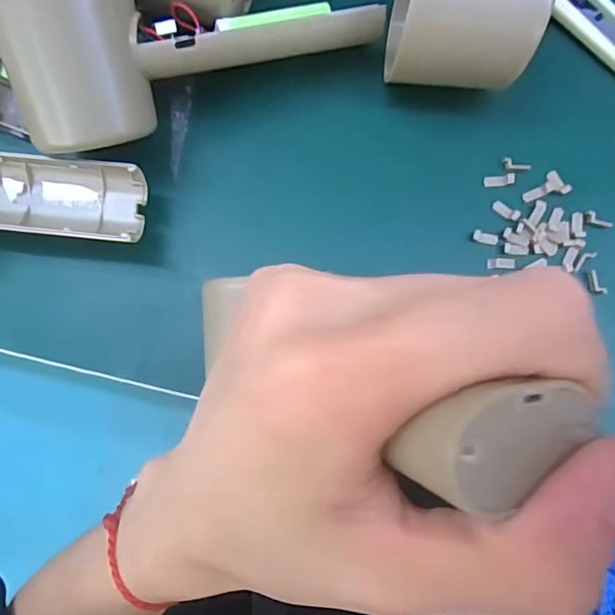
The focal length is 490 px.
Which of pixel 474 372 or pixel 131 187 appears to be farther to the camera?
pixel 131 187

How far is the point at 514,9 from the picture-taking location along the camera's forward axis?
21.4 cm

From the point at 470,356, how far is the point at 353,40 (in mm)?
194

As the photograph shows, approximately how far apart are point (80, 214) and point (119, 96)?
5.3 cm

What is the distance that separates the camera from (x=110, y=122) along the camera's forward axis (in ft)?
0.71

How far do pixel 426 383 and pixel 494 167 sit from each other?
7.66 inches

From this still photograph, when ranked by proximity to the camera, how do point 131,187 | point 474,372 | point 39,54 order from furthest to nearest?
point 131,187
point 39,54
point 474,372

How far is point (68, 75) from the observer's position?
7.96 inches

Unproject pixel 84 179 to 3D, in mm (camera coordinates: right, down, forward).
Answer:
(-103, -56, 223)

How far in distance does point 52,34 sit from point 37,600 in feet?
0.86

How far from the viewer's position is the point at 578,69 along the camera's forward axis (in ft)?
0.85

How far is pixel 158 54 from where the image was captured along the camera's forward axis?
0.687 ft

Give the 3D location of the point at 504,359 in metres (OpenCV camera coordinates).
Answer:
(0.033, 0.010, 0.090)

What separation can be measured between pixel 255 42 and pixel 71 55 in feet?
0.25

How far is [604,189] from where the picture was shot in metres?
0.26

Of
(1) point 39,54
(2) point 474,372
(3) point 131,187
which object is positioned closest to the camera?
(2) point 474,372

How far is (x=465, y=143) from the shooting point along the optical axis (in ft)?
0.84

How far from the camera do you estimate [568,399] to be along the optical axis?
9.5 centimetres

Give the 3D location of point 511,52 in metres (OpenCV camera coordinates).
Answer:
(0.078, -0.098, 0.222)

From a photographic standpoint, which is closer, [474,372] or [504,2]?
[474,372]

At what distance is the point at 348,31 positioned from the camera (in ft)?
0.77

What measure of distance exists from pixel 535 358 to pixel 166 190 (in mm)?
205
